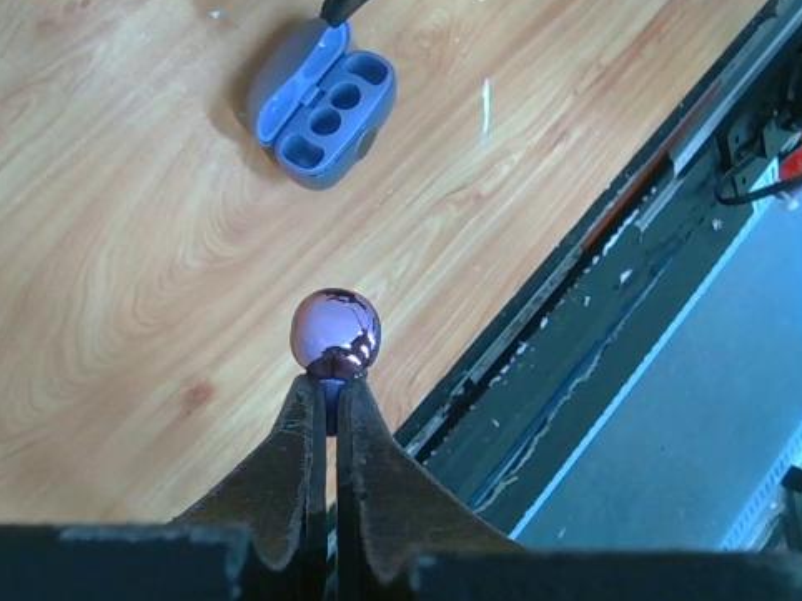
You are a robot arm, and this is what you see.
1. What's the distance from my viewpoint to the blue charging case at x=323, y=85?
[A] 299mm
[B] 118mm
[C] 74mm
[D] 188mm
[A]
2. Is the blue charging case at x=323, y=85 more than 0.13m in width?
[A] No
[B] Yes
[A]
